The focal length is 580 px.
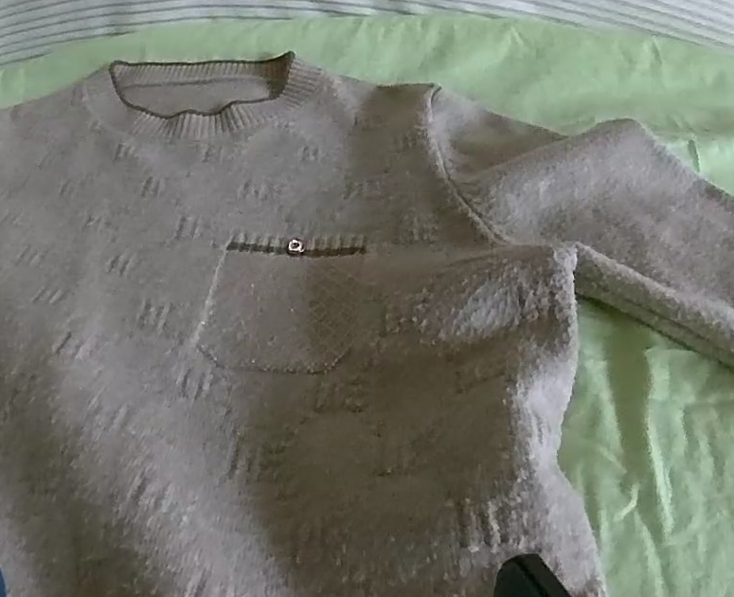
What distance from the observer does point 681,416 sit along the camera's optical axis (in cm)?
21.5

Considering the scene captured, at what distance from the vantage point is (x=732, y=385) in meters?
0.22

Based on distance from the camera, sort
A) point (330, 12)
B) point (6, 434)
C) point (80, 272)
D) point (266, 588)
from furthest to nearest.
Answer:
point (330, 12) > point (80, 272) > point (6, 434) > point (266, 588)

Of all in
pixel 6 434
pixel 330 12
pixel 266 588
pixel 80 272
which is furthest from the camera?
pixel 330 12

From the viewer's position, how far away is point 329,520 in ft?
0.61

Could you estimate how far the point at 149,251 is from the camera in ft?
0.98

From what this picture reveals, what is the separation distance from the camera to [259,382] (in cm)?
23.7

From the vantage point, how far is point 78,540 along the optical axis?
178mm

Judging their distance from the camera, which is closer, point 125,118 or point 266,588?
point 266,588

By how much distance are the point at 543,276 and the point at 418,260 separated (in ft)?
0.21

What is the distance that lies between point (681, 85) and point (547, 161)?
0.19 m

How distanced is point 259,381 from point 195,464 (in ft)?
0.15

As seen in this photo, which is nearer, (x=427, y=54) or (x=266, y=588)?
(x=266, y=588)

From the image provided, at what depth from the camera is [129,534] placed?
0.18m

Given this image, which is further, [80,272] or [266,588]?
[80,272]

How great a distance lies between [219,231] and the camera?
31.4 cm

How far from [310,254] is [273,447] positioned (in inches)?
4.56

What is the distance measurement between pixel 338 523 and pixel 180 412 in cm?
8.4

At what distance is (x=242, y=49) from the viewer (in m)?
0.45

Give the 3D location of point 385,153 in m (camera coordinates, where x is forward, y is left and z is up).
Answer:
(0.357, -0.014, 0.090)

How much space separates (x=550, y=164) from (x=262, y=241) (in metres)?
0.16

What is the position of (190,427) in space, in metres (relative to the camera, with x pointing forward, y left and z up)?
(0.220, 0.069, -0.051)

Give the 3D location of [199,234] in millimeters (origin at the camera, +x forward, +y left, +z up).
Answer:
(312, 90, 36)
